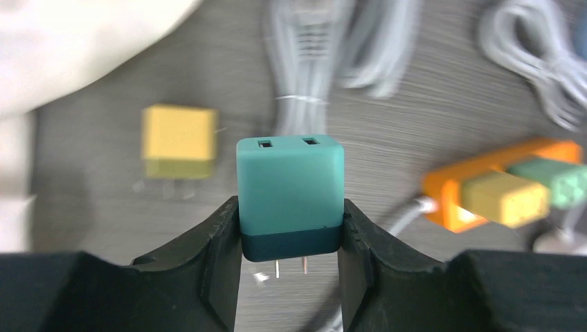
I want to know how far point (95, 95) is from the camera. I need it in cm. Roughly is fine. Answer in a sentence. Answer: Point (95, 95) has a depth from the camera of 19 centimeters.
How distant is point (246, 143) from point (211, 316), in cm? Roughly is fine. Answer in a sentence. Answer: Measured point to point, point (211, 316) and point (246, 143) are 6 centimeters apart.
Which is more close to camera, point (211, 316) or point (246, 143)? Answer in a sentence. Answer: Comparing how far point (211, 316) and point (246, 143) are from the camera, the nearer is point (211, 316).
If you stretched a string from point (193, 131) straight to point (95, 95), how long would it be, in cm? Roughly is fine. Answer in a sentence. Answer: As the crow flies, point (193, 131) to point (95, 95) is 7 centimeters.
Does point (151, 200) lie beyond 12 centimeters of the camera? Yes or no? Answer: yes
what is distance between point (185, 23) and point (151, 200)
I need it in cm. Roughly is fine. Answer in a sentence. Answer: The segment joining point (185, 23) and point (151, 200) has a length of 12 centimeters.
